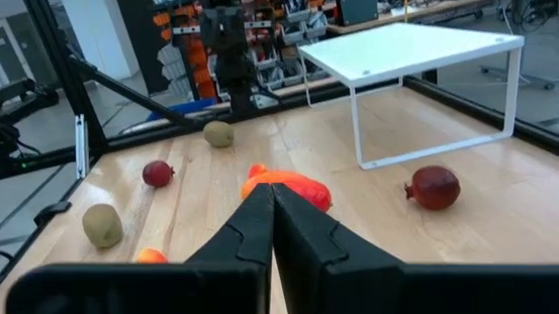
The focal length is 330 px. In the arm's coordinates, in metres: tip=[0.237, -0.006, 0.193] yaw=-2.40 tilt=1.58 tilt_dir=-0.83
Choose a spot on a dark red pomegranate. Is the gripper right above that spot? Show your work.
Dark red pomegranate: pixel (434, 189)
Where the gripper would land: below the picture
Error right in the picture ≈ 0.165 m
Error up in the picture ≈ 0.211 m
Picture right, in the arm's axes = (cos(yaw), sin(yaw)) = (cos(-2.40), sin(-2.40)) = (-0.737, -0.675)
Picture up, in the arm's axes = (-sin(yaw), cos(yaw)) = (0.675, -0.737)
Move = error right × picture right + error up × picture up = 0.165 × (-0.737, -0.675) + 0.211 × (0.675, -0.737) = (0.021, -0.267) m
Goal = tip + move = (0.237, -0.006) + (0.021, -0.267) = (0.258, -0.273) m
Length of the move = √(0.021² + (-0.267)²) = 0.268 m
Lined up (within 0.02 m)? 0.268 ≥ 0.02, so no
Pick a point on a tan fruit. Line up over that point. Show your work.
Tan fruit: pixel (101, 220)
Where the gripper would land: below the picture
Error right in the picture ≈ -0.233 m
Error up in the picture ≈ 0.274 m
Picture right, in the arm's axes = (cos(yaw), sin(yaw)) = (cos(-2.40), sin(-2.40)) = (-0.737, -0.675)
Picture up, in the arm's axes = (-sin(yaw), cos(yaw)) = (0.675, -0.737)
Move = error right × picture right + error up × picture up = -0.233 × (-0.737, -0.675) + 0.274 × (0.675, -0.737) = (0.357, -0.045) m
Goal = tip + move = (0.237, -0.006) + (0.357, -0.045) = (0.594, -0.051) m
Length of the move = √(0.357² + (-0.045)²) = 0.360 m
Lined up to begin with (within 0.02 m)? 0.360 ≥ 0.02, so no
